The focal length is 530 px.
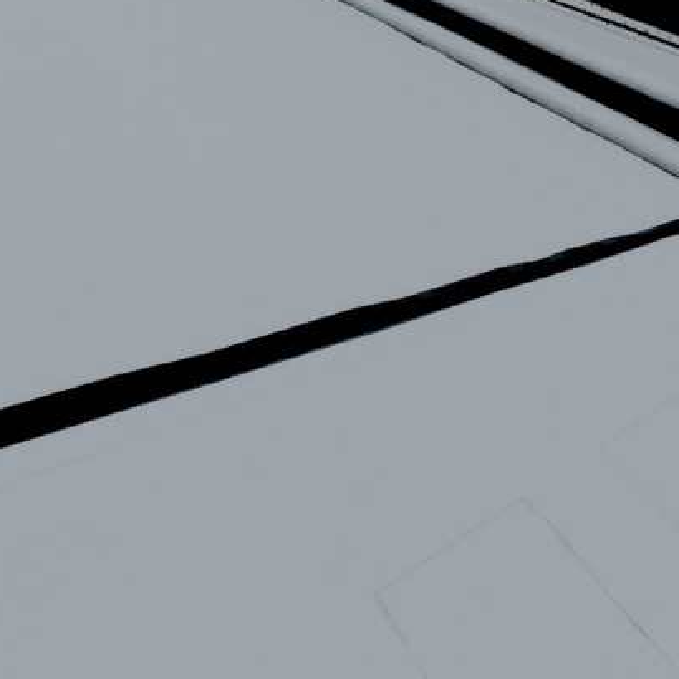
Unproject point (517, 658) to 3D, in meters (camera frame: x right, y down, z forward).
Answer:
(0.29, 0.52, 0.97)

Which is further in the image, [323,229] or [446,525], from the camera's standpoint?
[323,229]

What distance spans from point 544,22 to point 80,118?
18.6 feet

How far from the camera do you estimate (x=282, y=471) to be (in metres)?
1.10

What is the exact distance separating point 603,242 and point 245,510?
234 cm

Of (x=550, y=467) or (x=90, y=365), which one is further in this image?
(x=550, y=467)

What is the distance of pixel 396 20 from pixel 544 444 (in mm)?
4118

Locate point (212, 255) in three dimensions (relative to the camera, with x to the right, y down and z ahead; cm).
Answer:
(-37, -25, 151)

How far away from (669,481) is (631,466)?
9 cm

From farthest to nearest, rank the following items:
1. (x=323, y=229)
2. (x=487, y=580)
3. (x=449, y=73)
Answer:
(x=449, y=73) > (x=323, y=229) > (x=487, y=580)

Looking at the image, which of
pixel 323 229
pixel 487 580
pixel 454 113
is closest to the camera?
pixel 487 580

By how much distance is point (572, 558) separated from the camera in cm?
112

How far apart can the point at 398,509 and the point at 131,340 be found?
70cm

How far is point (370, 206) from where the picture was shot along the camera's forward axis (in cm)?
195

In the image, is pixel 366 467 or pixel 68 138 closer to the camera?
pixel 366 467

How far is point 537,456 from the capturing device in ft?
4.23

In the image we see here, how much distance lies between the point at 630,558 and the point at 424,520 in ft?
1.40

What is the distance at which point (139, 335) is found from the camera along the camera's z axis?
124 cm

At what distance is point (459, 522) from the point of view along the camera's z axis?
1.12 metres

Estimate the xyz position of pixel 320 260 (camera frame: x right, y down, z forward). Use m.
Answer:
(-0.06, -0.25, 1.61)

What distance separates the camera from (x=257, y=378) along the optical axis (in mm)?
1245

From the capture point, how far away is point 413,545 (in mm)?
1059

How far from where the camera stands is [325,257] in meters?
1.63
